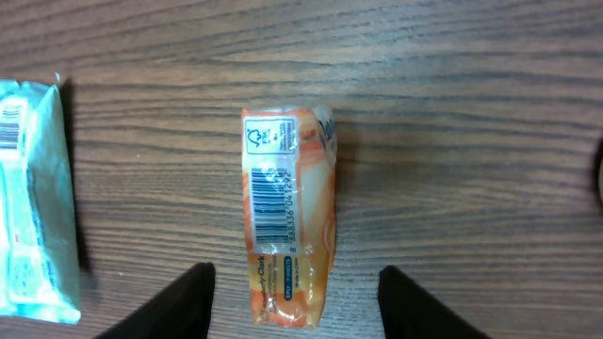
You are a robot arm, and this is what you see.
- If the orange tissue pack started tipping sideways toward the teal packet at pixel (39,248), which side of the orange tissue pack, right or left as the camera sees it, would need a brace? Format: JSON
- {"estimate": "left"}
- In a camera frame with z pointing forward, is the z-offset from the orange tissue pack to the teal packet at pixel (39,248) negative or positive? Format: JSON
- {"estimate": "positive"}
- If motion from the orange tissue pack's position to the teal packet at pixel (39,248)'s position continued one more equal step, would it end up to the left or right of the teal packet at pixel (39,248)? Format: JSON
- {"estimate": "left"}
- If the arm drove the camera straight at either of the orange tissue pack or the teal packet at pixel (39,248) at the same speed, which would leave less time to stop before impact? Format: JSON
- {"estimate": "the orange tissue pack"}
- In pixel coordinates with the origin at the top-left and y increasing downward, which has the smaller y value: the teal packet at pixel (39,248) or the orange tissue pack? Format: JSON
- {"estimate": "the orange tissue pack"}
